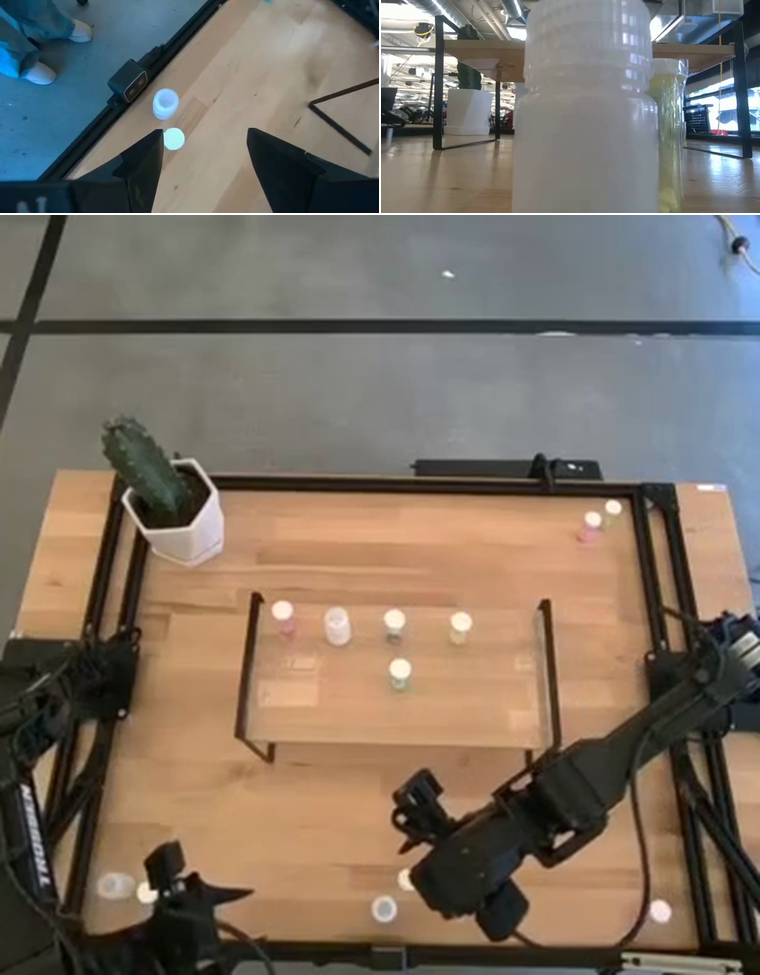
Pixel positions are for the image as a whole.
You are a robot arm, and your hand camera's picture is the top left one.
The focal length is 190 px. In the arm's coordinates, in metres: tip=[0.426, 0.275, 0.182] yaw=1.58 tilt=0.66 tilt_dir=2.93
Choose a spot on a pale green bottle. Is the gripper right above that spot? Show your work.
Pale green bottle: at (173, 138)
Where the gripper would land: (175, 153)
Offset right in the picture ≈ -0.009 m
Offset up in the picture ≈ 0.015 m
Picture right, in the arm's axes = (cos(yaw), sin(yaw)) = (cos(1.58), sin(1.58)) = (-0.009, 1.000)
Picture up, in the arm's axes = (-sin(yaw), cos(yaw)) = (-1.000, -0.009)
Move = offset right × picture right + offset up × picture up = -0.009 × (-0.009, 1.000) + 0.015 × (-1.000, -0.009) = (-0.015, -0.009) m
Goal = tip + move = (0.426, 0.275) + (-0.015, -0.009) = (0.411, 0.266) m
Distance to move = √((-0.015)² + (-0.009)²) = 0.017 m
Lined up (within 0.02 m)? 0.017 < 0.02, so yes
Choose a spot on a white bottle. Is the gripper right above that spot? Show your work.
White bottle: at (164, 102)
Where the gripper would land: (175, 153)
Offset right in the picture ≈ -0.020 m
Offset up in the picture ≈ 0.058 m
Picture right, in the arm's axes = (cos(yaw), sin(yaw)) = (cos(1.58), sin(1.58)) = (-0.009, 1.000)
Picture up, in the arm's axes = (-sin(yaw), cos(yaw)) = (-1.000, -0.009)
Move = offset right × picture right + offset up × picture up = -0.020 × (-0.009, 1.000) + 0.058 × (-1.000, -0.009) = (-0.058, -0.021) m
Goal = tip + move = (0.426, 0.275) + (-0.058, -0.021) = (0.368, 0.254) m
Distance to move = √((-0.058)² + (-0.021)²) = 0.062 m
Lined up (within 0.02 m)? 0.062 ≥ 0.02, so no
